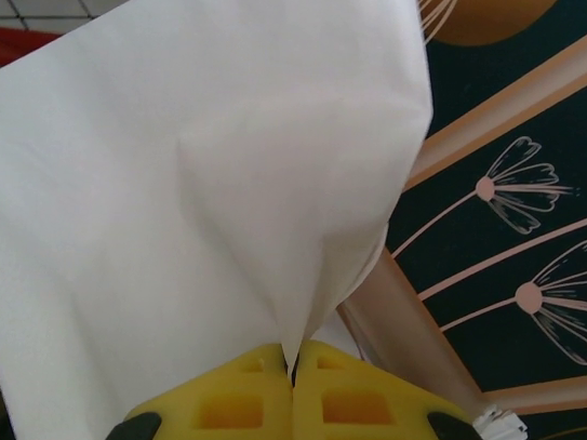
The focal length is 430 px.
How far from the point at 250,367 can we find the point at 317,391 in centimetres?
1.5

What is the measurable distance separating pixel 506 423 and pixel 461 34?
1.382 ft

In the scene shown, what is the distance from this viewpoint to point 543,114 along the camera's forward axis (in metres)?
0.462

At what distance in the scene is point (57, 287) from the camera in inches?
6.25

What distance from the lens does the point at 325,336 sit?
553mm

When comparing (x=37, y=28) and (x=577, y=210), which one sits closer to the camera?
(x=577, y=210)

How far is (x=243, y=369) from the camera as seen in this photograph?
77mm

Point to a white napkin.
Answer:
(185, 173)

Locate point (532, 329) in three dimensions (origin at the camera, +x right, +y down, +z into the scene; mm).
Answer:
(305, 139, 553)

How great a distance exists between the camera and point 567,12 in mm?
421

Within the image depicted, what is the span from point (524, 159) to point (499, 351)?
10.56 inches

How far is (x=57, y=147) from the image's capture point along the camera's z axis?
15.2 cm

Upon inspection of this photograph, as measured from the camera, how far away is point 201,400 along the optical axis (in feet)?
0.225

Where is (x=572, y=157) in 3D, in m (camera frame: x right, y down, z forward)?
(0.300, -0.067, 0.462)

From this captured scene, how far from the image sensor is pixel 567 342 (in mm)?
535

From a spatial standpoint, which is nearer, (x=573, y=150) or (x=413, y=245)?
(x=573, y=150)

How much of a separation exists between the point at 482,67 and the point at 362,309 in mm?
394

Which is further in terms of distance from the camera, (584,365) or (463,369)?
(463,369)
